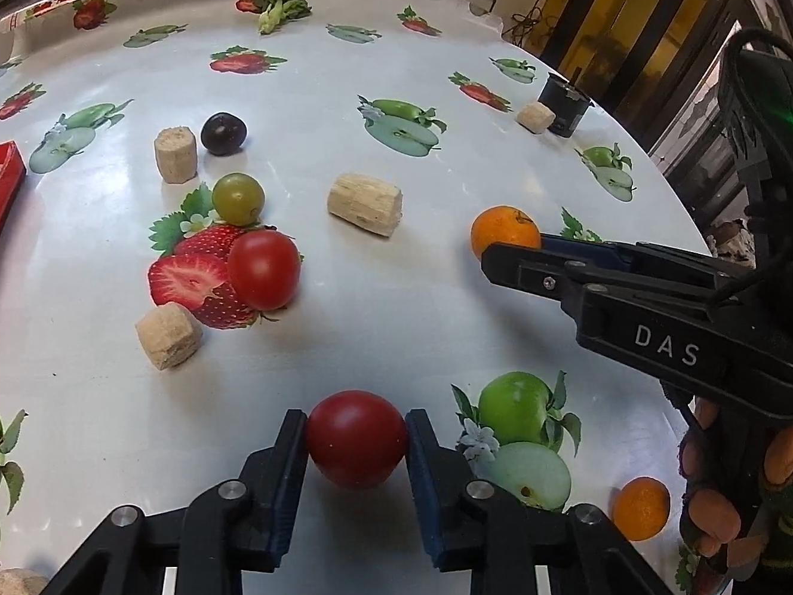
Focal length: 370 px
Question: Determine whether the red tomato @ [354, 431] is narrower than 2 cm. Answer in JSON.
Answer: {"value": false}

Question: depth from camera for the dark plum
(Unit: centimetres) Answer in JSON.
Answer: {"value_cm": 19}

Question: What distance separates the beige block @ [169, 334] from the camera in centimetres? Answer in JSON.
Answer: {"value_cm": 12}

